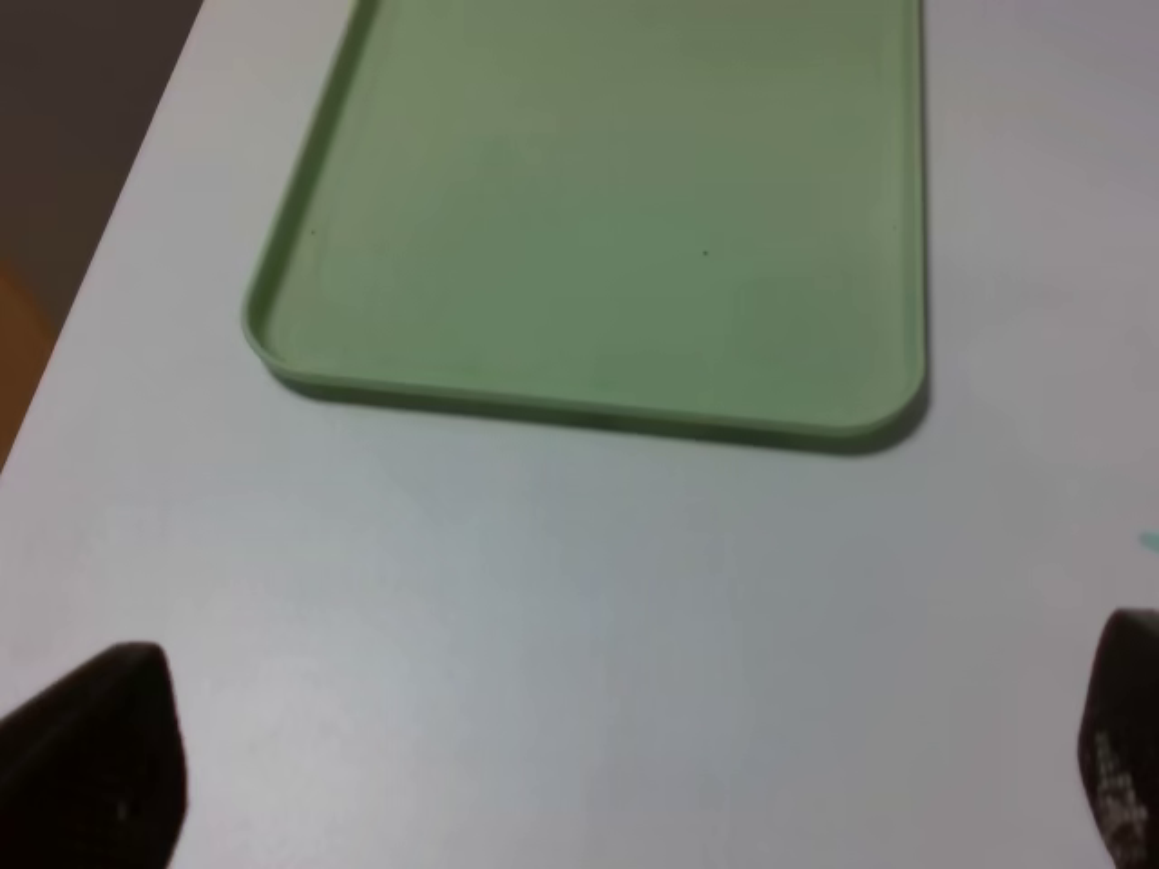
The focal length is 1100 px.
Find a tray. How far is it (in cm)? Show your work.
Pixel: (605, 212)
Edge pixels: (276, 220), (922, 220)
Apparent span = 922 - 276 = 646 px
Physical span ≈ 27.1 cm
Depth = focal length * physical span / apparent span = 1100 * 27.1 / 646 = 46.1 cm
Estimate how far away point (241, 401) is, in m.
0.427
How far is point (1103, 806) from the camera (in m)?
0.106
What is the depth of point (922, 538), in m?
0.388
